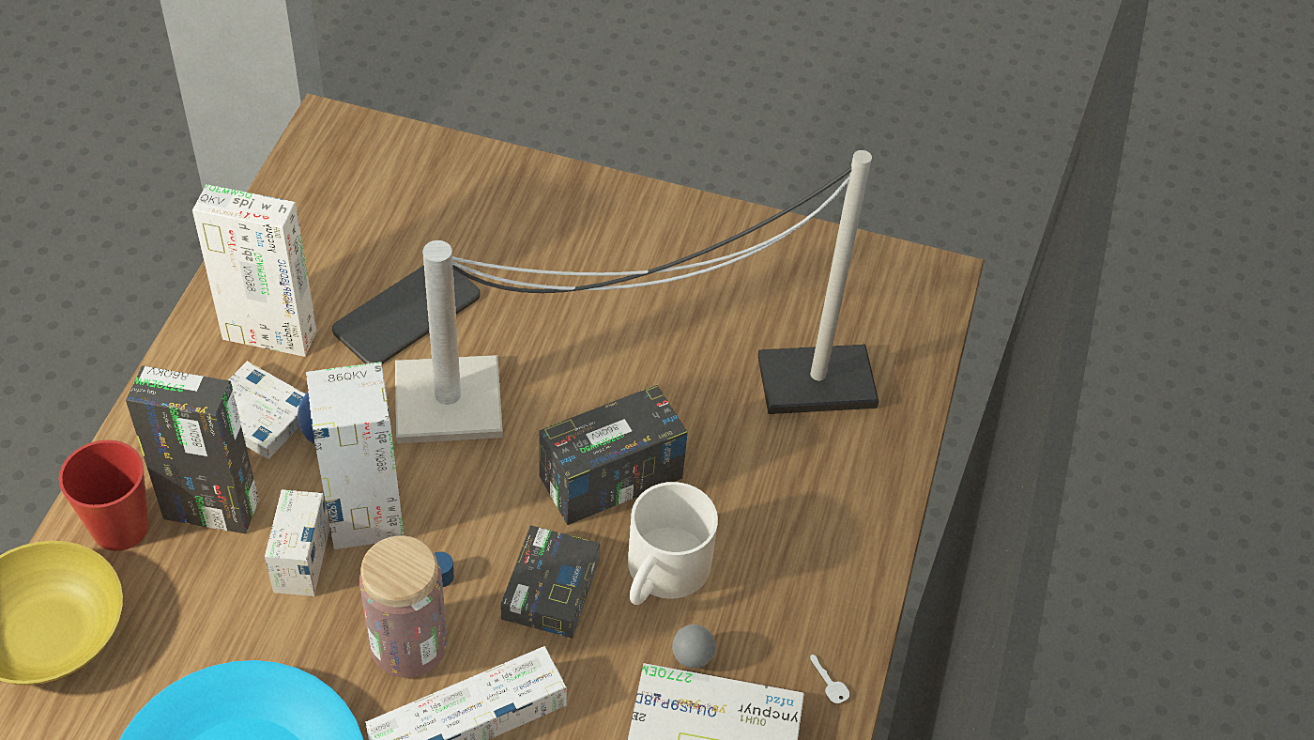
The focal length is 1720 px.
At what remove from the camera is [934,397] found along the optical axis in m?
1.81

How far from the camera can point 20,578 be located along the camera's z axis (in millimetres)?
1598

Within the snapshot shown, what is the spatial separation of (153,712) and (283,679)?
0.12 metres

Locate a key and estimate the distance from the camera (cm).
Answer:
(832, 687), 158.6 cm

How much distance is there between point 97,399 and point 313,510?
1.26 m

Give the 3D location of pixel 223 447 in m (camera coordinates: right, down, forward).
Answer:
(-0.389, 0.070, 1.546)

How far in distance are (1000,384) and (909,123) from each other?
52.37 inches

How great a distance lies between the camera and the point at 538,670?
1545 millimetres

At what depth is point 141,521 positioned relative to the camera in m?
1.63

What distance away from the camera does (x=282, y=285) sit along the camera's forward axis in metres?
1.71

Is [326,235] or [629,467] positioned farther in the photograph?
[326,235]

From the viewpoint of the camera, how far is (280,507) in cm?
160.3

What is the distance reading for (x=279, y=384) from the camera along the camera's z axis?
1.75m

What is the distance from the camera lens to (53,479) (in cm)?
262.6

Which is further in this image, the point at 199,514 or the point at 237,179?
the point at 237,179

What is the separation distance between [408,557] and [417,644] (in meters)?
0.09

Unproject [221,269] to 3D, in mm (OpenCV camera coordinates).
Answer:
(-434, -100, 1712)

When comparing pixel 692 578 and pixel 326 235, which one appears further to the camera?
pixel 326 235

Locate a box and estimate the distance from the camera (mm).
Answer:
(612, 454), 1641 mm
